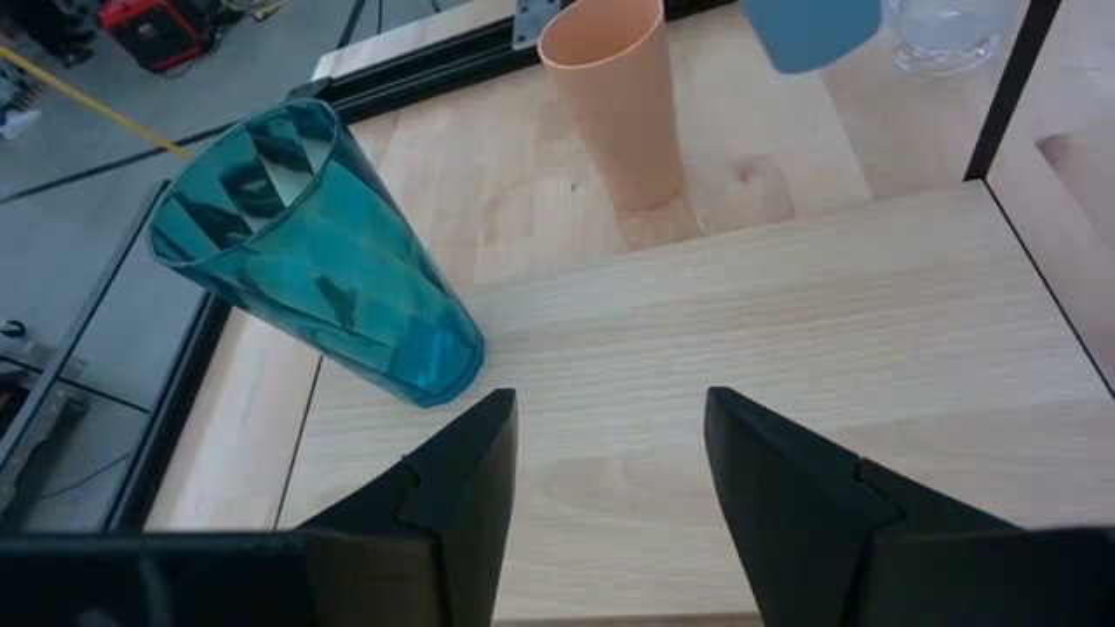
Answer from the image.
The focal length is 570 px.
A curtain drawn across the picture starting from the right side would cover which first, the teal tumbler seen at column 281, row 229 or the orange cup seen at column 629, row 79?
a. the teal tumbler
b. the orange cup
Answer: b
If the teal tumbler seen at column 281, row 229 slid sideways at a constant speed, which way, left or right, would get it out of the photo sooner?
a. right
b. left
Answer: b
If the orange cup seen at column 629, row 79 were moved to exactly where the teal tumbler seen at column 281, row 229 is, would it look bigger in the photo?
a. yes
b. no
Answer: a
